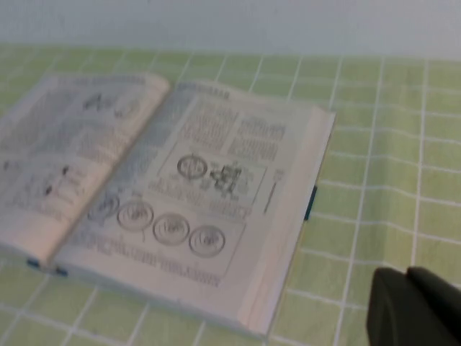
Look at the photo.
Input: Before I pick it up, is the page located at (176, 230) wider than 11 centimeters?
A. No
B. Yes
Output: B. Yes
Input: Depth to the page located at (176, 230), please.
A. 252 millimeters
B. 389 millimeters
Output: B. 389 millimeters
